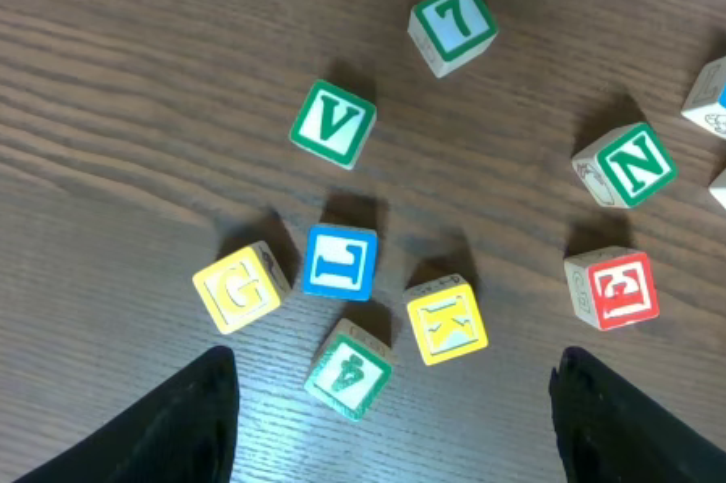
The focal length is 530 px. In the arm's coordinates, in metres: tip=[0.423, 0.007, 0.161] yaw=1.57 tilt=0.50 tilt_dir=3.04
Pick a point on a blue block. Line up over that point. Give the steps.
Blue block: pixel (343, 247)
Where the gripper would land: (372, 281)
Offset right in the image ~ -0.013 m
Offset up in the image ~ 0.015 m
Image right, in the arm's axes = (cos(yaw), sin(yaw)) = (cos(1.57), sin(1.57)) = (0.001, 1.000)
Image up, in the arm's axes = (-sin(yaw), cos(yaw)) = (-1.000, 0.001)
Move = offset right * image right + offset up * image up = -0.013 * (0.001, 1.000) + 0.015 * (-1.000, 0.001) = (-0.015, -0.013) m
Target = tip + move = (0.423, 0.007) + (-0.015, -0.013) = (0.408, -0.006) m
Distance to move = sqrt((-0.015)**2 + (-0.013)**2) = 0.01985 m
Already lined up (within 0.02 m)? 0.01985 < 0.02, so yes
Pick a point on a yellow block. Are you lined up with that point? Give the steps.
Yellow block: pixel (443, 312)
Where the gripper would land: (372, 281)
Offset right in the image ~ 0.032 m
Offset up in the image ~ -0.014 m
Image right, in the arm's axes = (cos(yaw), sin(yaw)) = (cos(1.57), sin(1.57)) = (0.001, 1.000)
Image up, in the arm's axes = (-sin(yaw), cos(yaw)) = (-1.000, 0.001)
Move = offset right * image right + offset up * image up = 0.032 * (0.001, 1.000) + (-0.014) * (-1.000, 0.001) = (0.014, 0.032) m
Target = tip + move = (0.423, 0.007) + (0.014, 0.032) = (0.437, 0.039) m
Distance to move = sqrt(0.014**2 + 0.032**2) = 0.035 m
Lined up (within 0.02 m)? 0.035 >= 0.02, so no
